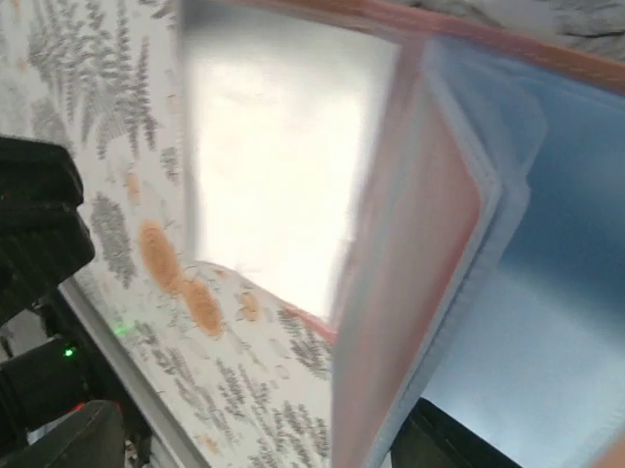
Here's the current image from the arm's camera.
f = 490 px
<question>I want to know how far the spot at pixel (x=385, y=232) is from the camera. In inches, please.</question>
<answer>approx. 5.0in</answer>
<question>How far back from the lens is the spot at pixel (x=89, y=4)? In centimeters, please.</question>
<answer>approx. 22.4cm</answer>
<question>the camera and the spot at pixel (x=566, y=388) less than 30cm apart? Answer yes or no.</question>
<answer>yes</answer>
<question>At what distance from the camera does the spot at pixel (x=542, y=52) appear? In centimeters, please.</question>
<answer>approx. 10.2cm</answer>
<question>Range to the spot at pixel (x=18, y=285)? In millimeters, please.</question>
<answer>approx. 94mm</answer>
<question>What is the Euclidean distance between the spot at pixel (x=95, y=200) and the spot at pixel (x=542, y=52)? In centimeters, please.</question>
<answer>approx. 26.4cm</answer>
